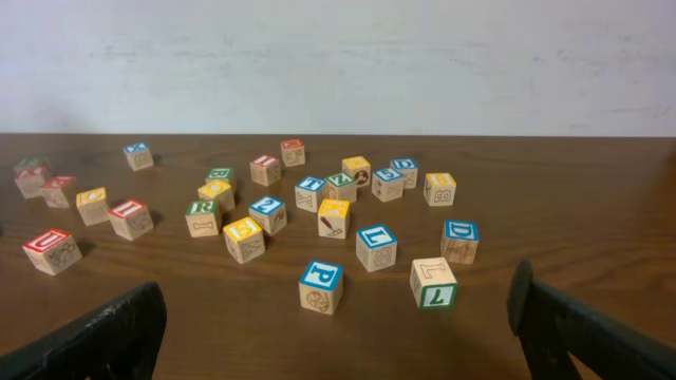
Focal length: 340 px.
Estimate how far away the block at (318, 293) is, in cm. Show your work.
Actual size ~ 4.2 cm
Opposite edges: (314, 311), (326, 263)
Apparent size = sqrt((326 - 314)**2 + (311 - 263)**2) = 49 px
Distance = focal length * actual size / apparent size = 340 * 4.2 / 49 = 29.1 cm
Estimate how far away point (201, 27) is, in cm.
54.4
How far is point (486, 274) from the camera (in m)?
0.330
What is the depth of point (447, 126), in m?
0.613
